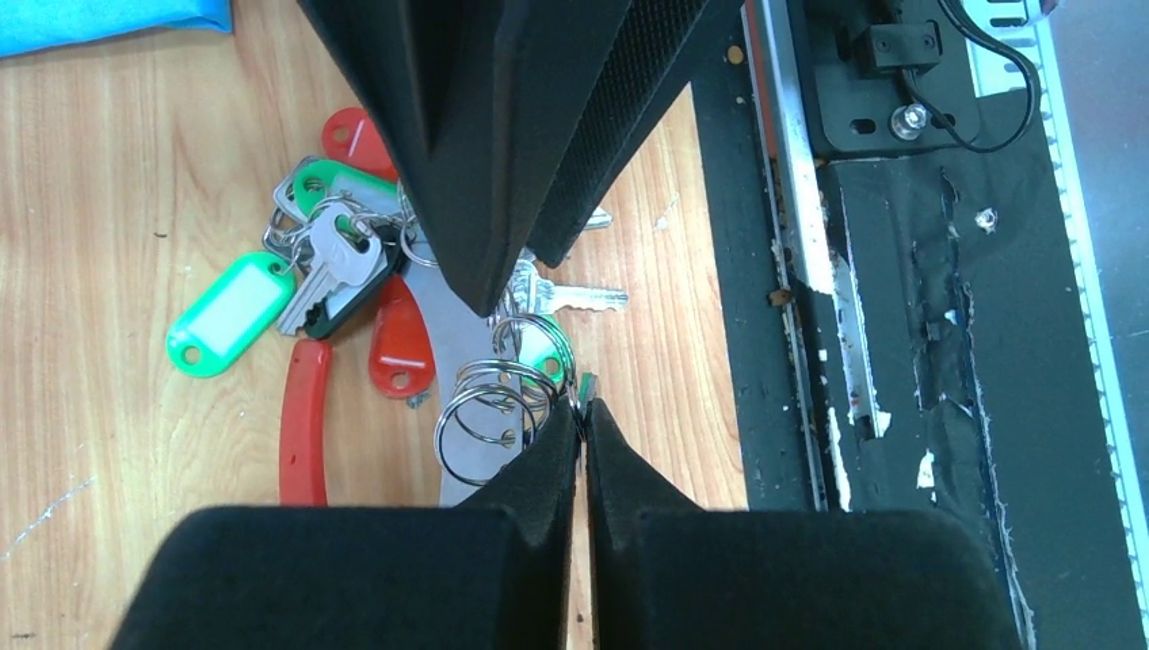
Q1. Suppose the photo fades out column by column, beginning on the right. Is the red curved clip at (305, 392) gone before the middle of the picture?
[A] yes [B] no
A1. B

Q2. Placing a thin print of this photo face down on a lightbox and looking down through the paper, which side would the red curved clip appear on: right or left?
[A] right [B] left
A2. A

